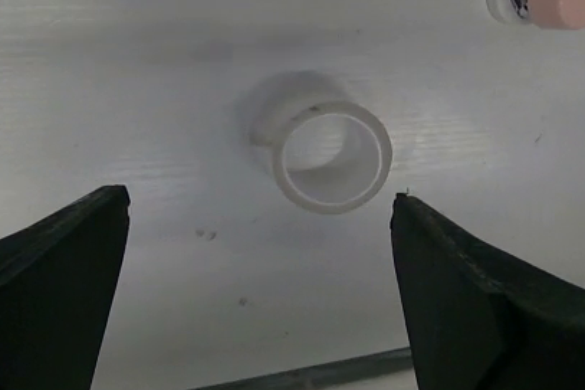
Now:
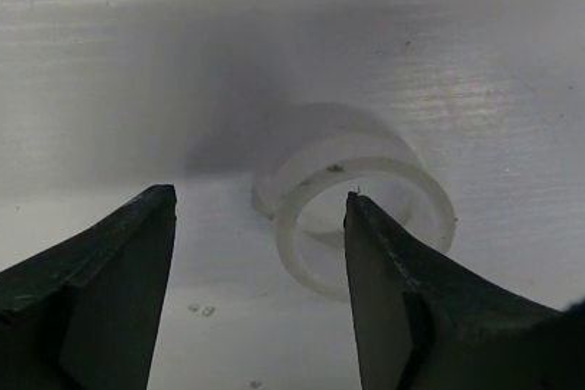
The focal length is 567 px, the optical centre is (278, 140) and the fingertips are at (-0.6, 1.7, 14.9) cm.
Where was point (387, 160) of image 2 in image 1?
[348, 104]
